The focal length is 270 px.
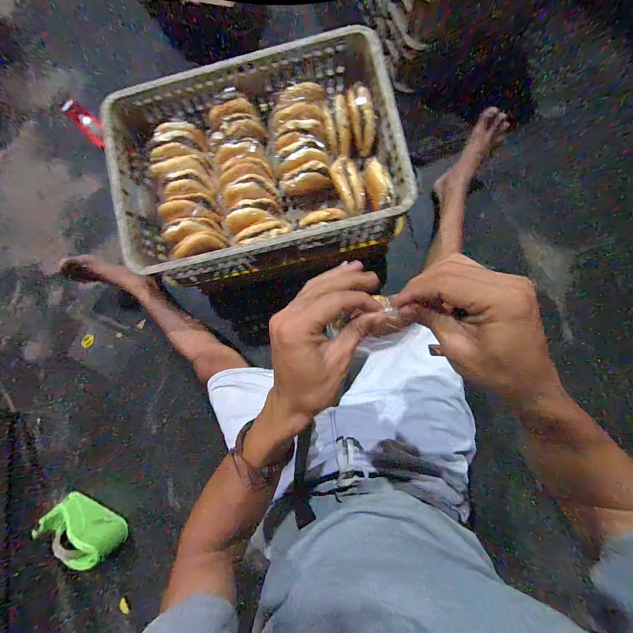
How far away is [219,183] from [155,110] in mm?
196

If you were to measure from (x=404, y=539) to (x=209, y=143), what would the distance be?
0.852m

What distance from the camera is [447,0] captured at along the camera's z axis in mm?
532

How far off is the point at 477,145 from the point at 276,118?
1.601 ft

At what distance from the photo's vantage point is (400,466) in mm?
421

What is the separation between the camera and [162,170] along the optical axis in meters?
0.613

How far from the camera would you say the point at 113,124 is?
58.0 centimetres

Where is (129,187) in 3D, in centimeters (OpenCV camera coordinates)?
(-42.8, -29.5, 62.2)

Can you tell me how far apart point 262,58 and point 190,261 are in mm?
481

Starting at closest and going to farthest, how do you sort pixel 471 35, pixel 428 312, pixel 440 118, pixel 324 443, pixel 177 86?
1. pixel 428 312
2. pixel 324 443
3. pixel 471 35
4. pixel 177 86
5. pixel 440 118

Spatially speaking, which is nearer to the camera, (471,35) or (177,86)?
(471,35)

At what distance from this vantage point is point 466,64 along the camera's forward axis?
0.585m

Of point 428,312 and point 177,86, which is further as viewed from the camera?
point 177,86

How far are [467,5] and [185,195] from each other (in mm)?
672

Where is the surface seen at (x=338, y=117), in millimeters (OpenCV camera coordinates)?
(49, -438, 599)

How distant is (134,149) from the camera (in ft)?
2.043

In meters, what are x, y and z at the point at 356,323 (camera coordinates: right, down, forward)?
(0.033, 0.006, 0.224)

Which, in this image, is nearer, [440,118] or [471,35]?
[471,35]

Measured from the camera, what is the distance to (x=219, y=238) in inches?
24.41

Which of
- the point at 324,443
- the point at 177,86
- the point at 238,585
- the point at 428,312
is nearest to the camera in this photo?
the point at 428,312

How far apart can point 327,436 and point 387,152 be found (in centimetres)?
59.7

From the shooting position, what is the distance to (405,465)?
0.426 m

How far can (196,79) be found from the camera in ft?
2.004
